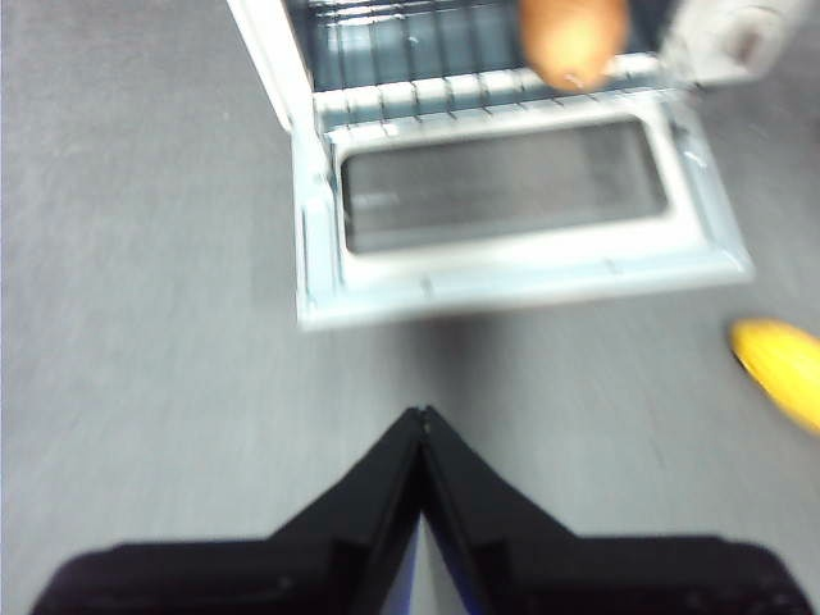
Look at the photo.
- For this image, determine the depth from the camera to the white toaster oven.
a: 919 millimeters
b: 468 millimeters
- b
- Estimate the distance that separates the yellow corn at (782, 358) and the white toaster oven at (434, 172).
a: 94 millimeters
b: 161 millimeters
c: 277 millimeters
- c
